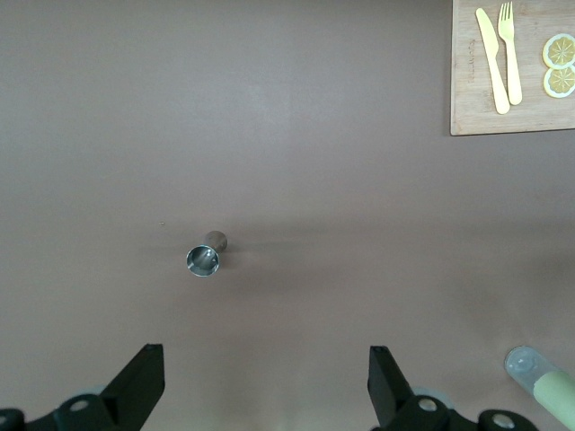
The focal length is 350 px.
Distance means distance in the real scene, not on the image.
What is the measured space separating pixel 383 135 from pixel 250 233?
0.945 feet

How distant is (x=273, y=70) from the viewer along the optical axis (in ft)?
1.87

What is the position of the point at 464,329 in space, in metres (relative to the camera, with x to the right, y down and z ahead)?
(0.342, 0.217, 0.682)

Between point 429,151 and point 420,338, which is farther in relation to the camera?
point 420,338

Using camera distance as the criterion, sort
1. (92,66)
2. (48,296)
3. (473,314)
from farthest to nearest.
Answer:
1. (473,314)
2. (48,296)
3. (92,66)

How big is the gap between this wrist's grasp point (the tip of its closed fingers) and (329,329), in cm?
53.1

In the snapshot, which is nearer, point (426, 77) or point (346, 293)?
point (426, 77)

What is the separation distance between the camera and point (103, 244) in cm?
60.7

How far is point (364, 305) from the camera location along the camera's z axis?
66.1 centimetres

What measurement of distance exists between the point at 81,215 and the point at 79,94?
0.20 m

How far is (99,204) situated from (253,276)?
295 millimetres

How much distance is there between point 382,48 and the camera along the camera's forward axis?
57.2 centimetres

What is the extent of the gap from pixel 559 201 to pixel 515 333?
271 mm

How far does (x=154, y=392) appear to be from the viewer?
0.14 meters

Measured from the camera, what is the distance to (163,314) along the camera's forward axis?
2.097 ft

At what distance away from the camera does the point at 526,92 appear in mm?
577

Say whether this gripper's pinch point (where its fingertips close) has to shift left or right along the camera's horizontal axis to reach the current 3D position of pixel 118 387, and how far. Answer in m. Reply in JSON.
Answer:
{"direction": "left", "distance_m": 0.049}

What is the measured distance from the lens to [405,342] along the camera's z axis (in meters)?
0.68

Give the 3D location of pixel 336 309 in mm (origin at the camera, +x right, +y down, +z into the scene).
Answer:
(87, 171, 659)

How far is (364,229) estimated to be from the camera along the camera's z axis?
631mm

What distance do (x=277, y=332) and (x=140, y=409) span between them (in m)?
0.55

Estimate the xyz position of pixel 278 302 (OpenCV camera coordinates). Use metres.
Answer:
(-0.022, 0.155, 0.649)

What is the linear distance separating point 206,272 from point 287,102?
306mm

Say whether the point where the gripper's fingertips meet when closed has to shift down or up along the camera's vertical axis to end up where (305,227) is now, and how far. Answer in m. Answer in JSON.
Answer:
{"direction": "up", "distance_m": 0.047}

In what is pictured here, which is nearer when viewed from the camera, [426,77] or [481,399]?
[426,77]

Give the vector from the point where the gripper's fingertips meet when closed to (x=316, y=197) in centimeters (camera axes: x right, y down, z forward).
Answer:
(5.6, -10.1, 45.0)

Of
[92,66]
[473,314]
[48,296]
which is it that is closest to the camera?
[92,66]
